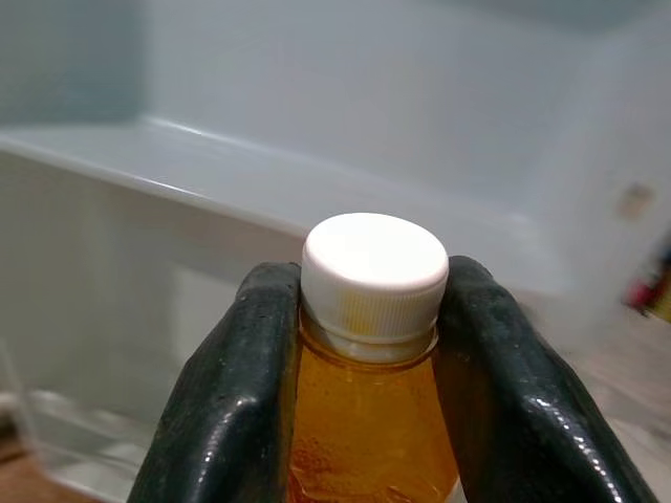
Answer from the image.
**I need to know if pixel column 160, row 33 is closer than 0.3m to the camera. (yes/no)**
Yes.

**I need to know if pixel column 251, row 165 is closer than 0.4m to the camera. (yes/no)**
Yes.

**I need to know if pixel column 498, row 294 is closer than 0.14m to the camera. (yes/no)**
Yes.

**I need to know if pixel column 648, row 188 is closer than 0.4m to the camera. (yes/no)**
Yes.

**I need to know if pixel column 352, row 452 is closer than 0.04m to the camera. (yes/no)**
No.

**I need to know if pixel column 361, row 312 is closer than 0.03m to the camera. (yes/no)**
No.

